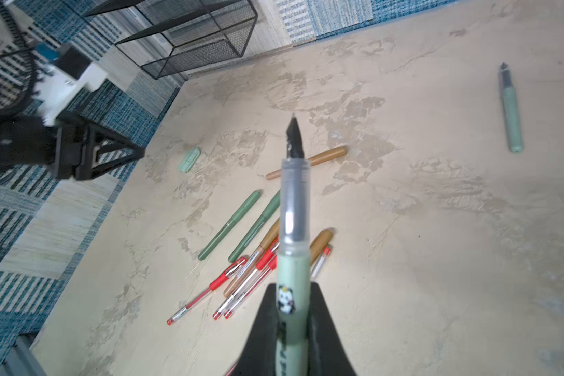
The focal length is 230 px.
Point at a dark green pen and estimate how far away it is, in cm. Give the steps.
Position in the image: (251, 200)
Endpoints: (199, 259), (259, 190)
Size in the image = sqrt((259 - 199)^2 + (259 - 190)^2) = 91 px
Physical size: about 14.1 cm
Distance from the camera = focal length * physical size / size in the image = 230 * 14.1 / 91 = 35.6 cm
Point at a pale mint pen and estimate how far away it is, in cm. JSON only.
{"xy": [290, 326], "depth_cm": 7.4}
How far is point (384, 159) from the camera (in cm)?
31.4
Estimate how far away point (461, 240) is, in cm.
23.6
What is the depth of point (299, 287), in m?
0.075
